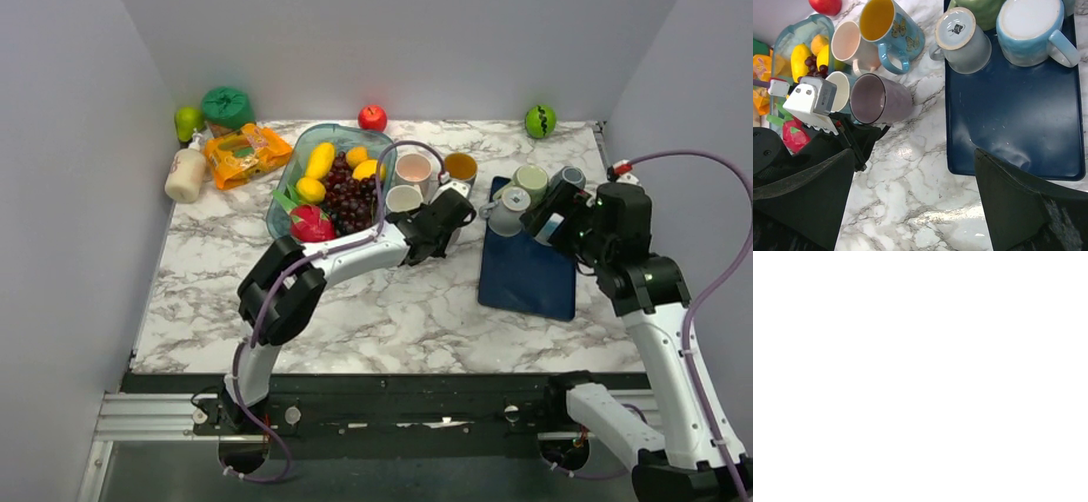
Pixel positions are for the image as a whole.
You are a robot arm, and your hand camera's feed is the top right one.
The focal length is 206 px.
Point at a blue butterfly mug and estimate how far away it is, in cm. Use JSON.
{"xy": [891, 26], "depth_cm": 34.5}
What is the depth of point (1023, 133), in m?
0.34
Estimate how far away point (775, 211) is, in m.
0.07
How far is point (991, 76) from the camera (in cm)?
37.6
